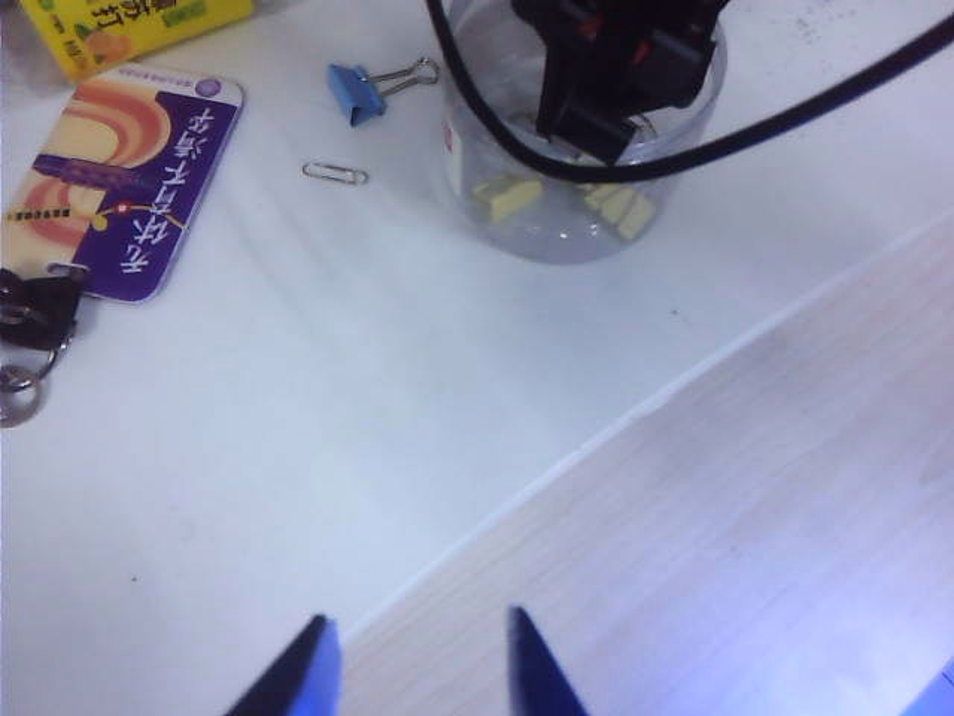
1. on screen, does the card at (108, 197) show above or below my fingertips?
The card at (108, 197) appears above the fingertips in the shot.
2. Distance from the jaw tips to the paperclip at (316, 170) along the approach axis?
22.4 centimeters ahead.
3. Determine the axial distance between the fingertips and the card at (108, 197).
About 20.1 centimeters.
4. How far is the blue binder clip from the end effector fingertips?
Roughly 25.4 centimeters.
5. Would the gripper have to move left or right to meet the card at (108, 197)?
Left, judging by the image.
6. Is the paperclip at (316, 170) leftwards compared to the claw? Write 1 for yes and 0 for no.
1
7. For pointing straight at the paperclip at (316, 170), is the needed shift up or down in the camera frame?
Up, in the image.
